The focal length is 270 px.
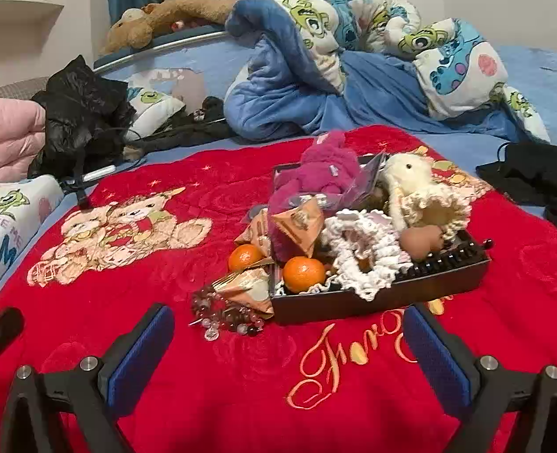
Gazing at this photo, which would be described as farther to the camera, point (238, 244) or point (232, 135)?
point (232, 135)

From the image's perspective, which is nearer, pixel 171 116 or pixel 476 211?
pixel 476 211

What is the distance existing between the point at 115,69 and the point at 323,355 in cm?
153.8

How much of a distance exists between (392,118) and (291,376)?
840 mm

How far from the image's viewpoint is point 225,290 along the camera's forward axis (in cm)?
22.8

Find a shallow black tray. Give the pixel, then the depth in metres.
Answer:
(381, 302), 0.214 metres

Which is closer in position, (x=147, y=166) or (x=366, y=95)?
(x=147, y=166)

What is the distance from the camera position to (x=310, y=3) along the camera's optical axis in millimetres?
686

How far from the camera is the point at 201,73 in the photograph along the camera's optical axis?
1.137 m

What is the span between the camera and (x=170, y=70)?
3.662ft

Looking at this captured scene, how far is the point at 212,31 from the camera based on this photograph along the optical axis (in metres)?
1.006

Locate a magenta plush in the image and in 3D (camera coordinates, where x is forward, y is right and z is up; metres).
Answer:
(324, 165), at (0.347, 0.060, 0.081)

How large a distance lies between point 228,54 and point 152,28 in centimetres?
42.6

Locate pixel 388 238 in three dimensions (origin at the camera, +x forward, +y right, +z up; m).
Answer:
(0.200, 0.086, -0.010)

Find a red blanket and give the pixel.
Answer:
(245, 390)

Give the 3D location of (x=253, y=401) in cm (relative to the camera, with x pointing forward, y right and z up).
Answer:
(16.8, -2.0, -12.8)

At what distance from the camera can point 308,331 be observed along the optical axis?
21.9 centimetres

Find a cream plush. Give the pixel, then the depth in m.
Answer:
[412,178], 0.251 m

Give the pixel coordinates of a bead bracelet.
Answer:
(223, 315)

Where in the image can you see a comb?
(443,262)

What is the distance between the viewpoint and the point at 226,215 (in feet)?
1.401

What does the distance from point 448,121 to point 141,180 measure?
3.182 ft

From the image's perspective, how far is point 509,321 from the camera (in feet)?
0.556
